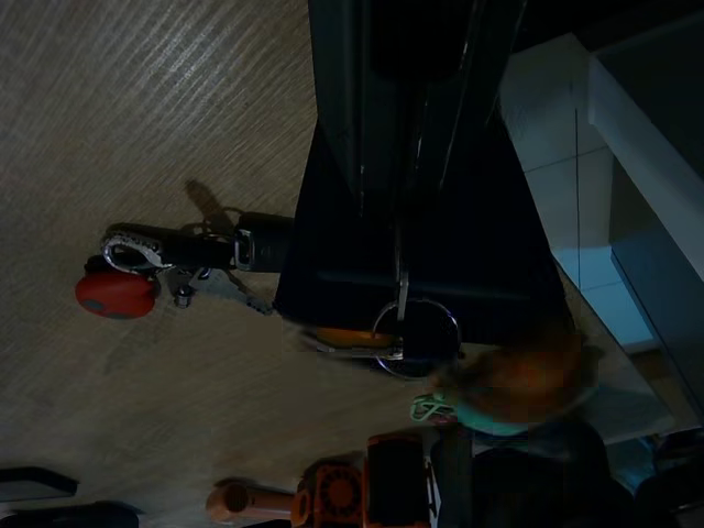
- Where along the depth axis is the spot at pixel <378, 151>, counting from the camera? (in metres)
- The spot at pixel <378, 151> is at a depth of 0.071 m.
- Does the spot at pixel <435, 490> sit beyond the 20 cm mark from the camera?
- yes
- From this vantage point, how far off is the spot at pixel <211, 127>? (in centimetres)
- The spot at pixel <211, 127> sits 17.3 cm from the camera.
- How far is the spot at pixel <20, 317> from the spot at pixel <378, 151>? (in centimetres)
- The 3D distance between the spot at pixel <20, 317> and the spot at pixel <378, 151> comes to 29.1 cm.
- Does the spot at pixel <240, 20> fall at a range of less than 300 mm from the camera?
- yes
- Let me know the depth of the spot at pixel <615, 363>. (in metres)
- Relative to the camera, the spot at pixel <615, 363> sits at a depth of 0.332 m.
